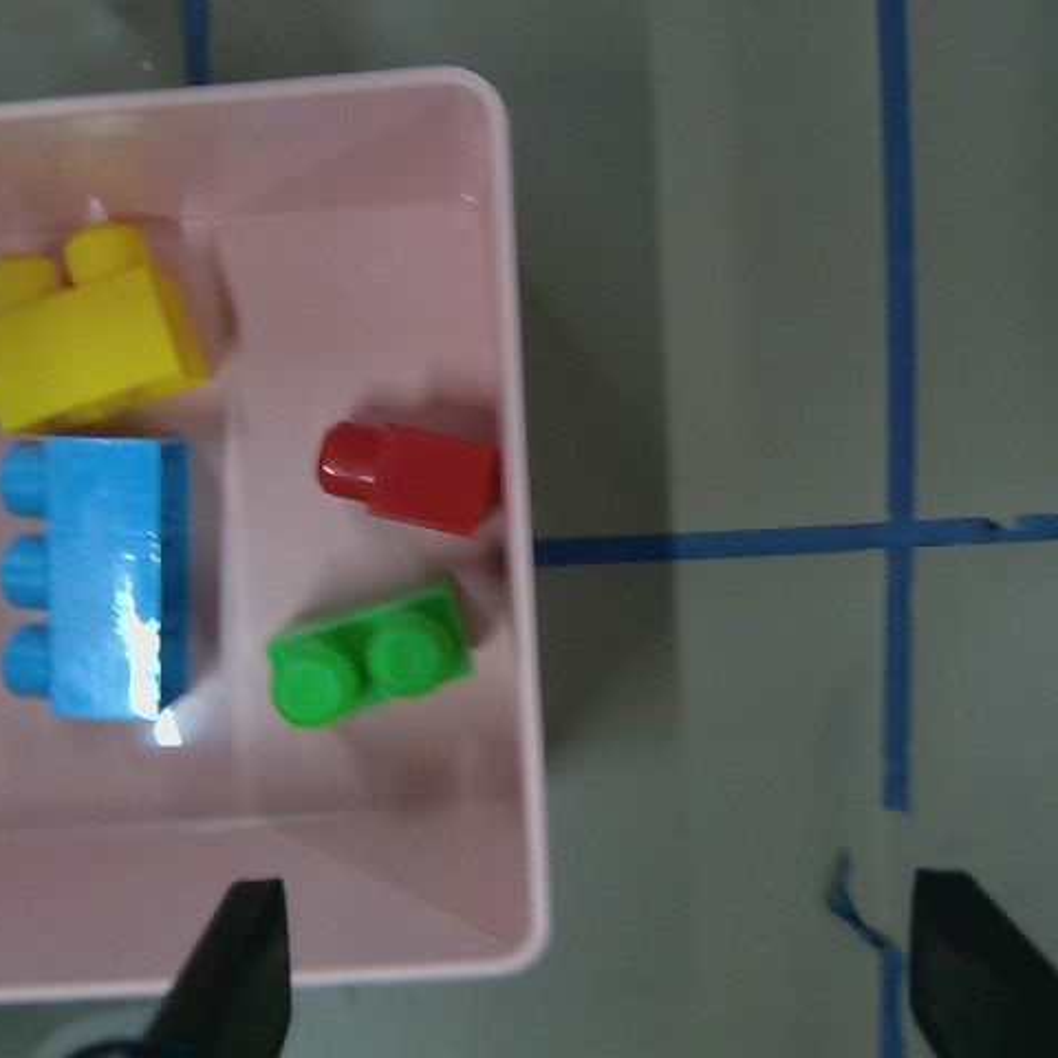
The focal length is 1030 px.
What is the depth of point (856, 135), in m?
0.356
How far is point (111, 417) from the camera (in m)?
0.368
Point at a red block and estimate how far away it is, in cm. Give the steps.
Location: (413, 474)
Edges: (398, 519), (417, 431)
Span in the image = sqrt((417 - 398)^2 + (519 - 431)^2) = 90 px
Physical span ≈ 3.0 cm
Distance = focal length * physical span / span in the image = 1030 * 3.0 / 90 = 34.3 cm
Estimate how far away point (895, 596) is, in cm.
37.3
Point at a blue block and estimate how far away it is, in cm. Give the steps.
Location: (109, 560)
Edges: (92, 439), (92, 717)
Span in the image = 717 - 439 = 278 px
Physical span ≈ 9.3 cm
Distance = focal length * physical span / span in the image = 1030 * 9.3 / 278 = 34.5 cm
